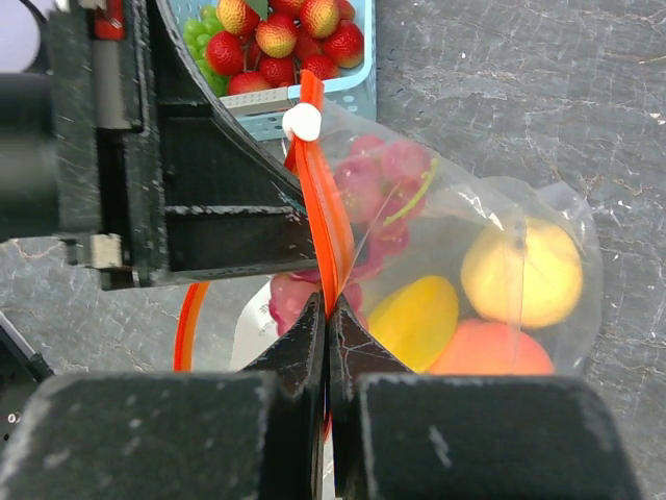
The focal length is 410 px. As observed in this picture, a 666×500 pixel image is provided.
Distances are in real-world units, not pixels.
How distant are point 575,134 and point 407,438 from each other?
1.222ft

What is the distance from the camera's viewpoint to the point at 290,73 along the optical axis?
15.06 inches

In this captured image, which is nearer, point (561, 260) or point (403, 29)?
point (561, 260)

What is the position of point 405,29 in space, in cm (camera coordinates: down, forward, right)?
(-21.7, 39.6, 7.1)

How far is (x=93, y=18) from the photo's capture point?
123 millimetres

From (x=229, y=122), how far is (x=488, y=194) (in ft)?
0.83

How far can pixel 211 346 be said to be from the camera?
36.3 cm

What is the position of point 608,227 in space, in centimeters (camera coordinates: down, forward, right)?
(-1.8, 30.7, 21.0)

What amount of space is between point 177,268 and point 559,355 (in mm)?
276

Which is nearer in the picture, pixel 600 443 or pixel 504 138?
pixel 600 443

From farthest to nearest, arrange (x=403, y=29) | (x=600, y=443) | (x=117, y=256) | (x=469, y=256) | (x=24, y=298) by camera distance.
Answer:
(x=24, y=298) > (x=403, y=29) > (x=469, y=256) > (x=117, y=256) > (x=600, y=443)

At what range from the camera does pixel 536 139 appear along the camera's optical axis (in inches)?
13.28

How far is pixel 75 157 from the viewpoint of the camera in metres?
0.12

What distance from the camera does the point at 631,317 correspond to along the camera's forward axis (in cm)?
28.8

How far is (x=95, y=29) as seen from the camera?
0.12m

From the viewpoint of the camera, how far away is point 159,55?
13.5cm

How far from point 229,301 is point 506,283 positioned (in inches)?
9.22

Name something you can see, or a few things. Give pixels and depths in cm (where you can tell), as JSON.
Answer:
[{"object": "yellow lemon", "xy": [520, 273], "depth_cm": 29.3}, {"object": "mango", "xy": [414, 321]}]
